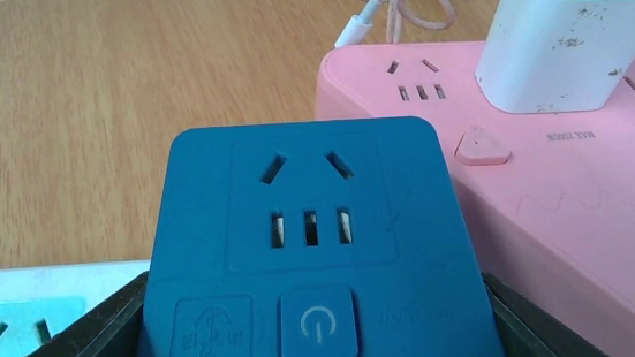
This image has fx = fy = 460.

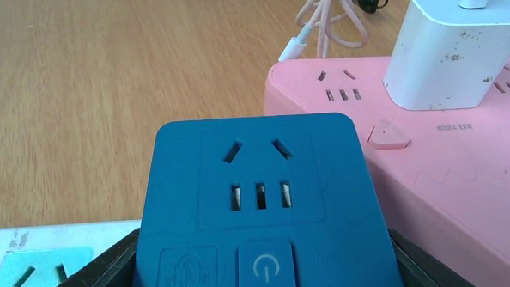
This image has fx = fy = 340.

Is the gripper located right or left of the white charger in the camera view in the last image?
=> left
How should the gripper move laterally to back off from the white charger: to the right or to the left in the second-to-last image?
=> left
